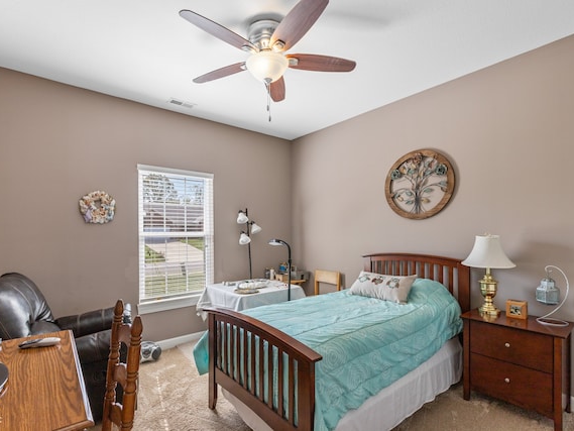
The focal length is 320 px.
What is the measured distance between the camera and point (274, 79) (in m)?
2.09

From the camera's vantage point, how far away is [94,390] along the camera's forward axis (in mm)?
2161

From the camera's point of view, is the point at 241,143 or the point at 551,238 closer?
the point at 551,238

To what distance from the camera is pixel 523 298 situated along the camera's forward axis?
2.66 m

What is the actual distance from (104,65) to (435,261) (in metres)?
3.51

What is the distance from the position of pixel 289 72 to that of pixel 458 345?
284 centimetres

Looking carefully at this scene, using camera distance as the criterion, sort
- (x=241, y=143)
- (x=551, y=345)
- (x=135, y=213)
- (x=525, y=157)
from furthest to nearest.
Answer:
1. (x=241, y=143)
2. (x=135, y=213)
3. (x=525, y=157)
4. (x=551, y=345)

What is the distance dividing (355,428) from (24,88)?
12.3 feet

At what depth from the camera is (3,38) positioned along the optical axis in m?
2.28

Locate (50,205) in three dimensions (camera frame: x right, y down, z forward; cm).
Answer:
(-220, -9, 289)

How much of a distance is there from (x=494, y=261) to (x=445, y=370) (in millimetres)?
957

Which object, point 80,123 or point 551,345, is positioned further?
point 80,123

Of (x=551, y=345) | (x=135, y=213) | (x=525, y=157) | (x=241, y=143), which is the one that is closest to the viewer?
(x=551, y=345)

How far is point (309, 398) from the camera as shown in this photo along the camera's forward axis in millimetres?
1594

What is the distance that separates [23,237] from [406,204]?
146 inches

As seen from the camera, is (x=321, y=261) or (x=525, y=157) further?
(x=321, y=261)

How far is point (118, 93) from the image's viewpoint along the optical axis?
10.6ft

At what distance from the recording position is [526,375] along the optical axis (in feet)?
7.45

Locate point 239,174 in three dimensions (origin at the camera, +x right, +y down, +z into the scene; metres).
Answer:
(-0.65, -0.56, 4.28)

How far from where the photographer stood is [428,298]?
2.77 m

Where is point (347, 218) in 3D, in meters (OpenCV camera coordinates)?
(0.77, 0.04, 4.09)

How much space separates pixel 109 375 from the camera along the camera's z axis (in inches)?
48.1

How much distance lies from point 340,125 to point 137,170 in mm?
2562
